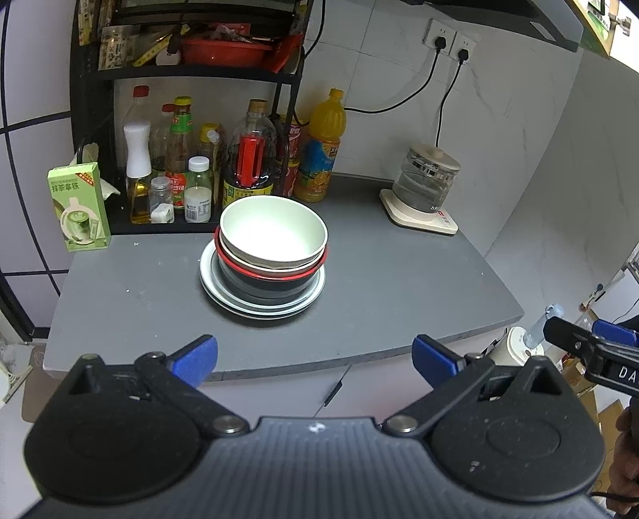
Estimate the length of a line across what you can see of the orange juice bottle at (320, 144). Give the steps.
True size ≈ 7.5 cm
Opposite edges: (307, 141), (338, 150)
Size in pixels = √((338 − 307)² + (150 − 141)²) = 32 px
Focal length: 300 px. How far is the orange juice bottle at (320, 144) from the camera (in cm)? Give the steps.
Depth = focal length × true size ÷ size in pixels = 300 × 7.5 ÷ 32 = 70.3 cm
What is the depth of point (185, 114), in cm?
45.3
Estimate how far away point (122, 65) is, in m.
0.344
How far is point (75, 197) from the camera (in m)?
0.367
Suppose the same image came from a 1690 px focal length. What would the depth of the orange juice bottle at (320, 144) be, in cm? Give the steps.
Depth = focal length × true size ÷ size in pixels = 1690 × 7.5 ÷ 32 = 396.1 cm
